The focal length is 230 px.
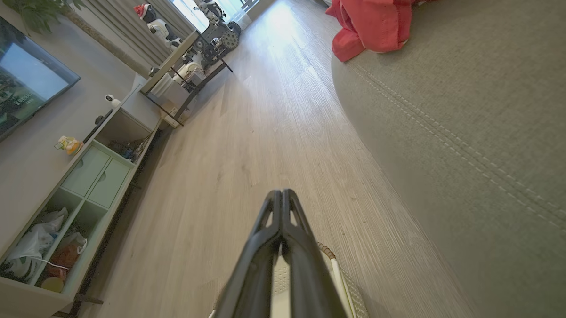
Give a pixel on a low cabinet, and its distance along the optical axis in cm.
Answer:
[92,173], 146.6 cm

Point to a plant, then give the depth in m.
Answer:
[31, 8], 2.211 m

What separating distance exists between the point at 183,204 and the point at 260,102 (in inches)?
28.46

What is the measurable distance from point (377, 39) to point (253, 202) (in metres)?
0.686

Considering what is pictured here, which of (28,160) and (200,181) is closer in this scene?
(200,181)

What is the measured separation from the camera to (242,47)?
2676 mm

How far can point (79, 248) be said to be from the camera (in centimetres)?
131.7

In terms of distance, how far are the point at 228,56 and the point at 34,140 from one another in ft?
6.751

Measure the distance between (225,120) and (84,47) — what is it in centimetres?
232.5

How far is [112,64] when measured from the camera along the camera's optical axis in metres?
2.676

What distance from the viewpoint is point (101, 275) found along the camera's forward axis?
4.605 feet

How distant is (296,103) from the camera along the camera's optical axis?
1.107m

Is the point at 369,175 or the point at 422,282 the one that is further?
the point at 369,175

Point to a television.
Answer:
[11, 78]

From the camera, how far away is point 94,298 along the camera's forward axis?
1.286 meters

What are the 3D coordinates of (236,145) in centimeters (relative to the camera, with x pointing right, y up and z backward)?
(-25.5, 7.5, -126.2)

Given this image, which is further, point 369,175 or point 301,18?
point 301,18

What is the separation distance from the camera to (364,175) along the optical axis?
2.072 ft

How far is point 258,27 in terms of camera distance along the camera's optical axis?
2788 millimetres

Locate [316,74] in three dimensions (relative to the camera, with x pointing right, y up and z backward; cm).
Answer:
(16.3, 41.9, -115.0)
